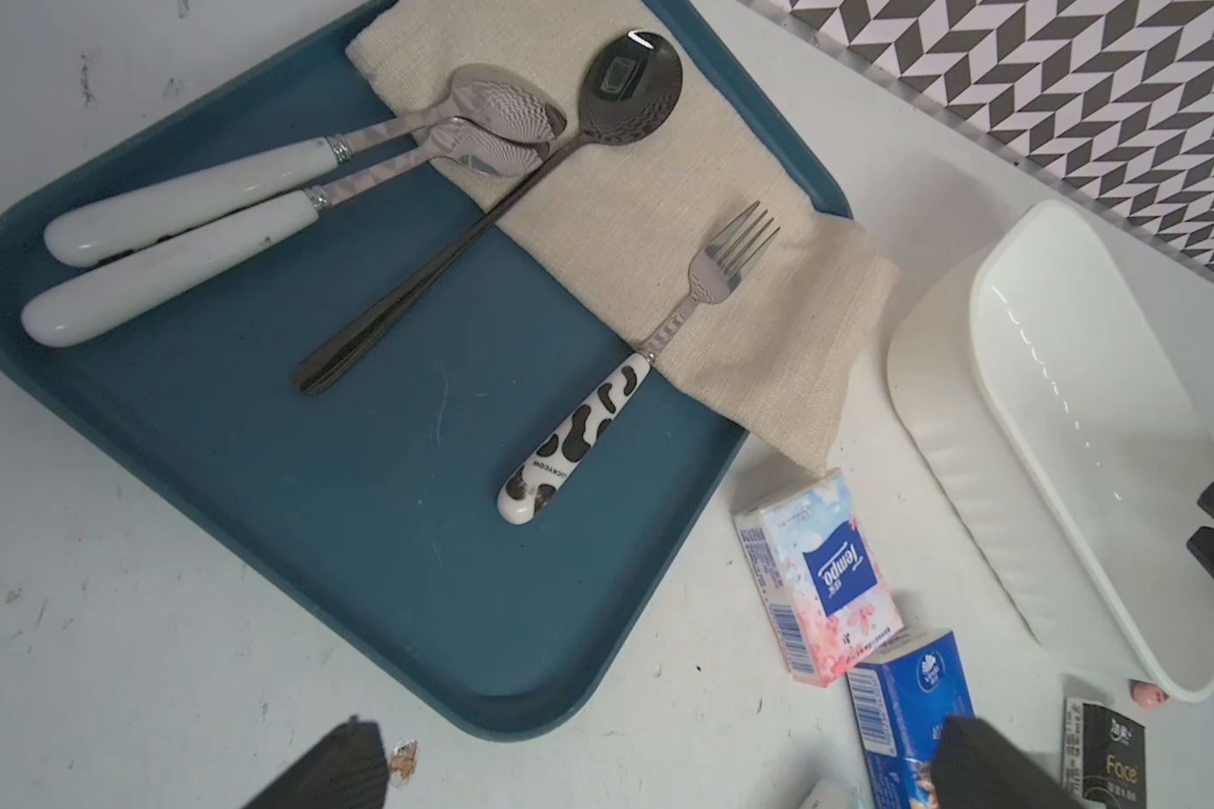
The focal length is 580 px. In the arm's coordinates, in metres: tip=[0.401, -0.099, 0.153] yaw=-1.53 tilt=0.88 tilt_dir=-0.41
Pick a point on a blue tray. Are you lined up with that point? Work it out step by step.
Blue tray: at (346, 487)
Where the gripper would land if it went straight down: (448, 652)
Gap right in the image ≈ -0.039 m
Gap up in the image ≈ 0.052 m
Image right, in the arm's axes = (cos(yaw), sin(yaw)) = (cos(-1.53), sin(-1.53)) = (0.041, -0.999)
Image up, in the arm's axes = (-sin(yaw), cos(yaw)) = (0.999, 0.041)
Move = gap right × image right + gap up × image up = -0.039 × (0.041, -0.999) + 0.052 × (0.999, 0.041) = (0.050, 0.041) m
Target = tip + move = (0.401, -0.099) + (0.050, 0.041) = (0.451, -0.058) m
Length of the move = √(0.050² + 0.041²) = 0.065 m
Lined up (within 0.02 m)? 0.065 ≥ 0.02, so no
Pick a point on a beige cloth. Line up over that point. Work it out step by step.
Beige cloth: at (525, 3)
Where the gripper would land if it went straight down: (448, 652)
Gap right in the image ≈ 0.012 m
Gap up in the image ≈ 0.269 m
Image right, in the arm's axes = (cos(yaw), sin(yaw)) = (cos(-1.53), sin(-1.53)) = (0.041, -0.999)
Image up, in the arm's axes = (-sin(yaw), cos(yaw)) = (0.999, 0.041)
Move = gap right × image right + gap up × image up = 0.012 × (0.041, -0.999) + 0.269 × (0.999, 0.041) = (0.269, -0.001) m
Target = tip + move = (0.401, -0.099) + (0.269, -0.001) = (0.670, -0.100) m
Length of the move = √(0.269² + (-0.001)²) = 0.269 m
Already lined up (within 0.02 m)? 0.269 ≥ 0.02, so no
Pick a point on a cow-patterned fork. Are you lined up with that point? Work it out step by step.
Cow-patterned fork: at (723, 262)
Where the gripper would land if it went straight down: (448, 652)
Gap right in the image ≈ 0.116 m
Gap up in the image ≈ 0.162 m
Image right, in the arm's axes = (cos(yaw), sin(yaw)) = (cos(-1.53), sin(-1.53)) = (0.041, -0.999)
Image up, in the arm's axes = (-sin(yaw), cos(yaw)) = (0.999, 0.041)
Move = gap right × image right + gap up × image up = 0.116 × (0.041, -0.999) + 0.162 × (0.999, 0.041) = (0.167, -0.109) m
Target = tip + move = (0.401, -0.099) + (0.167, -0.109) = (0.568, -0.208) m
Length of the move = √(0.167² + (-0.109)²) = 0.199 m
Lined up (within 0.02 m)? 0.199 ≥ 0.02, so no
